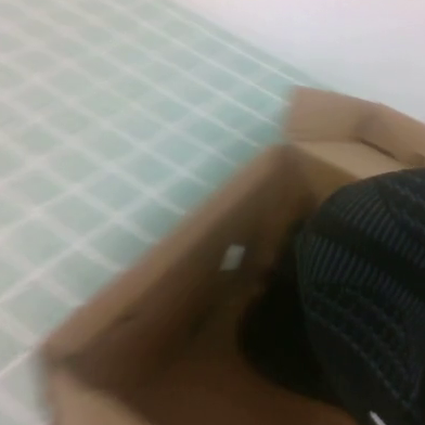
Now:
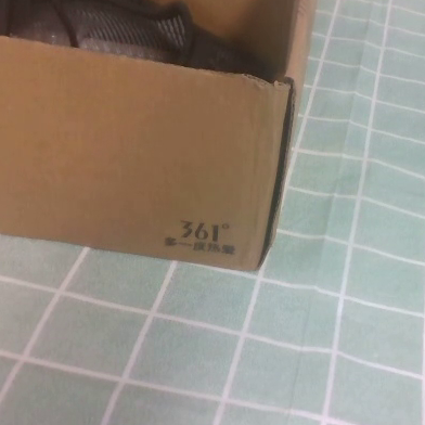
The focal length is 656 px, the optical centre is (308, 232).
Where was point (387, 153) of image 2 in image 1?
out of view
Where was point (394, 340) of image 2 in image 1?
out of view
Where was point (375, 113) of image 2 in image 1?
out of view
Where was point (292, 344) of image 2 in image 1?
out of view
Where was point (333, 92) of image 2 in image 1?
out of view
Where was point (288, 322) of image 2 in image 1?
out of view
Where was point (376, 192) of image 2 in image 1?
out of view
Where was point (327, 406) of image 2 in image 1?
out of view
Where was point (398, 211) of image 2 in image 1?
out of view
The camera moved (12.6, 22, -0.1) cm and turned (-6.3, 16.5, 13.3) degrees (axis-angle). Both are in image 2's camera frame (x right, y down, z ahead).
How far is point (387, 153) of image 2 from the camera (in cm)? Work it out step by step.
In image 1: out of view, so can't triangulate
Depth by eye ≈ 46.0 cm
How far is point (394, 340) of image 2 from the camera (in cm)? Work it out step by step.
In image 1: out of view, so can't triangulate
Depth by eye ≈ 35.4 cm
